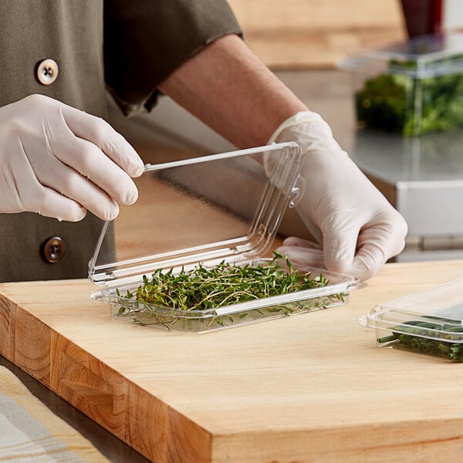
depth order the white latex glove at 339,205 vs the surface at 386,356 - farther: The white latex glove at 339,205.
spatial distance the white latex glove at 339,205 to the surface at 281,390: 263 mm.
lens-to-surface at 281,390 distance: 769 mm.
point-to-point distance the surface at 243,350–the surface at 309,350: 40 mm.
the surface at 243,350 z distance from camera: 824 mm.
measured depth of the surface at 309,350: 828 mm.
